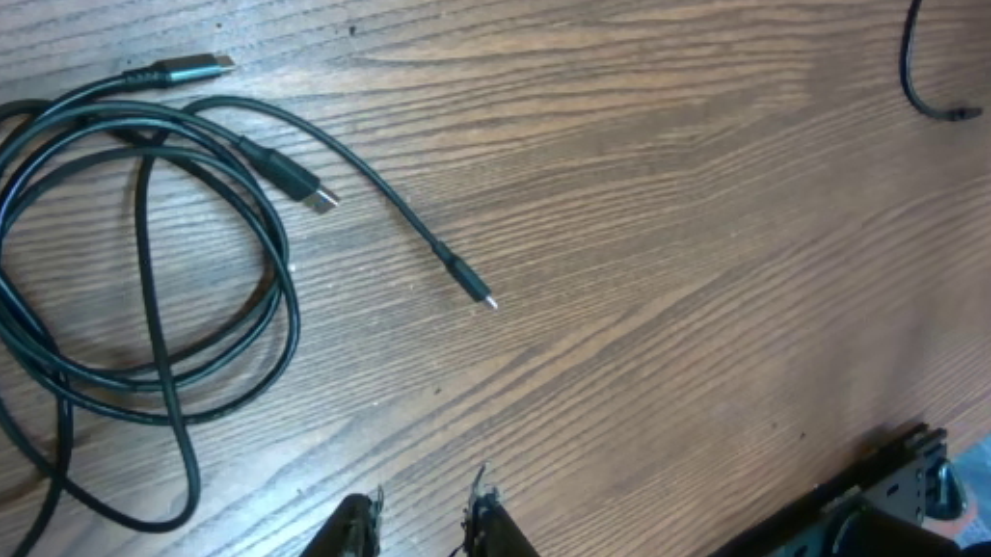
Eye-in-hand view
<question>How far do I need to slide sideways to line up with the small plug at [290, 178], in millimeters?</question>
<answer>From here, 60 millimeters left.</answer>
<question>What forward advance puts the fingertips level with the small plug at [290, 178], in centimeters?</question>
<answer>Roughly 19.4 centimeters ahead of the tips.</answer>
